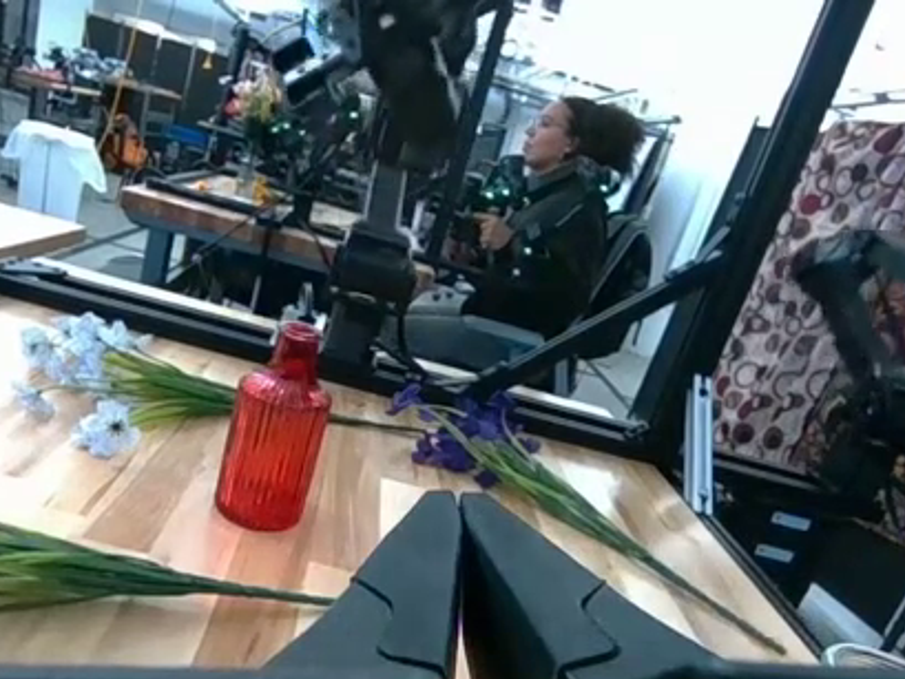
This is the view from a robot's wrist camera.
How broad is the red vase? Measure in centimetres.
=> 5.6 cm
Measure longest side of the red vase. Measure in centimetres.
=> 13.2 cm
